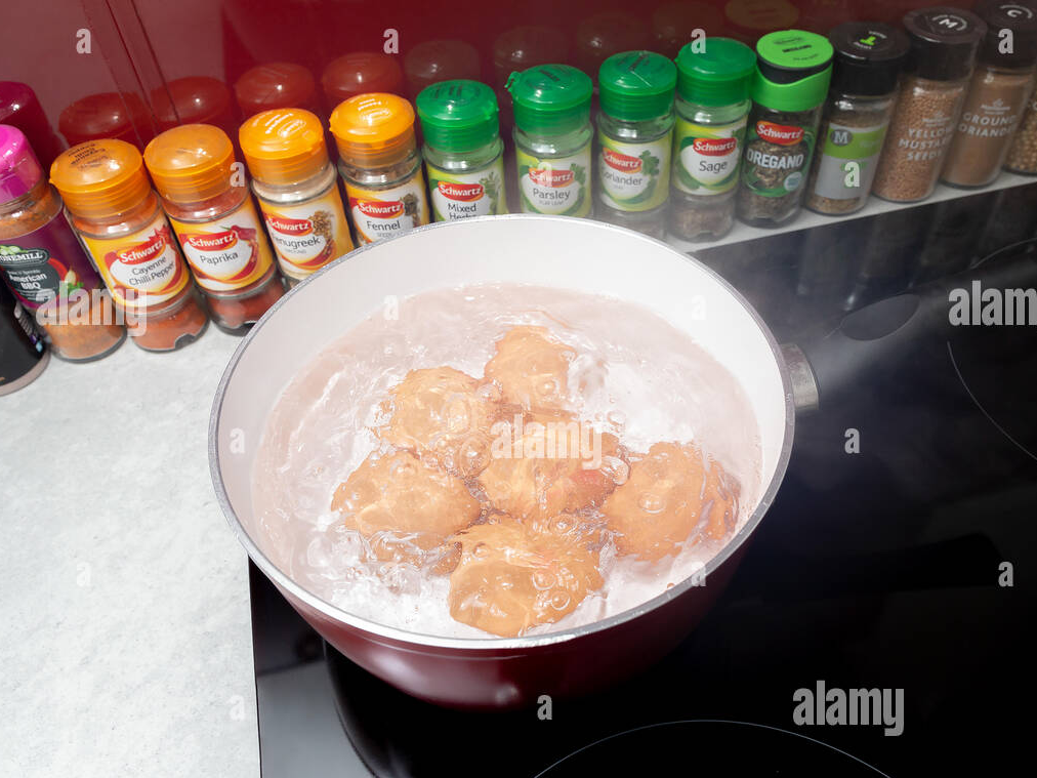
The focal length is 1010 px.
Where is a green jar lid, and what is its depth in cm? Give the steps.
Pixel: (457, 115)
Edge pixels: (417, 111), (498, 119)
Size in the image = √((498 - 417)² + (119 - 111)²) = 81 px
Real size ≈ 3.6 cm
Depth = focal length · real size / size in the image = 1010 · 3.6 / 81 = 44.9 cm
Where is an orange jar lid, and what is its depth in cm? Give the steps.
Pixel: (100, 177)
Edge pixels: (51, 176), (147, 178)
Size in the image = √((147 - 51)² + (178 - 176)²) = 96 px
Real size ≈ 4.1 cm
Depth = focal length · real size / size in the image = 1010 · 4.1 / 96 = 43.1 cm
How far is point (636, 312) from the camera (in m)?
0.41
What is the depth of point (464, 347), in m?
0.42
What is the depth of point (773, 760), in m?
0.35
